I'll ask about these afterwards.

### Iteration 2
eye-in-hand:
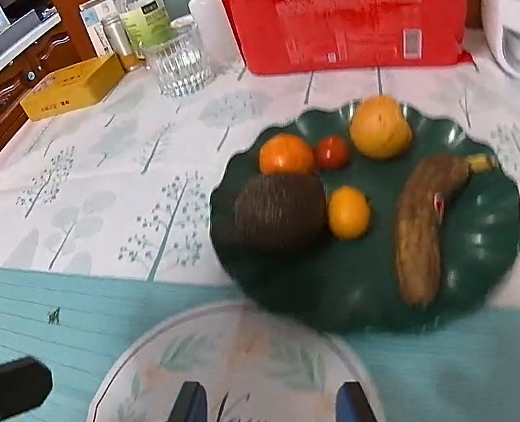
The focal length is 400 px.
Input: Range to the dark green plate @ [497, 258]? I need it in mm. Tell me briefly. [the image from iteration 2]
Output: It's roughly 232mm from the lens.

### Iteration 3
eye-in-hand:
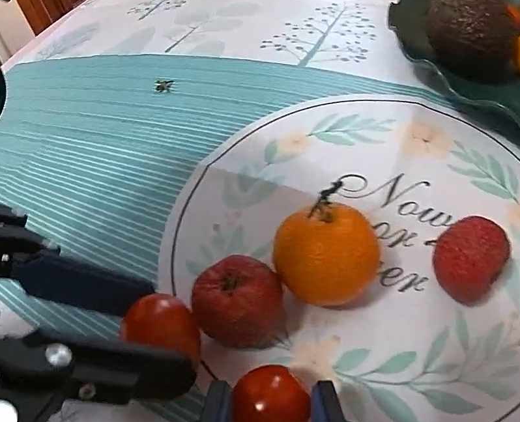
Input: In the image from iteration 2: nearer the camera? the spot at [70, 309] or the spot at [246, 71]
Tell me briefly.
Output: the spot at [70, 309]
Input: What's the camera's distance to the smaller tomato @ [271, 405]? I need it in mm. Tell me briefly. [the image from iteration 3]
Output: 109mm or so.
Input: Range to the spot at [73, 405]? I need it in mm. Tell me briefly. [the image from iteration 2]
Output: Estimated at 252mm.
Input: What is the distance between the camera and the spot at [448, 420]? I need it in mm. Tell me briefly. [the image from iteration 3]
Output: Somewhere near 117mm.
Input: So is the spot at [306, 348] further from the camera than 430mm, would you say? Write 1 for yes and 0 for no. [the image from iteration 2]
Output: 0
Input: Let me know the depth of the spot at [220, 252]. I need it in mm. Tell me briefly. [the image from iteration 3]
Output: Depth: 181mm.
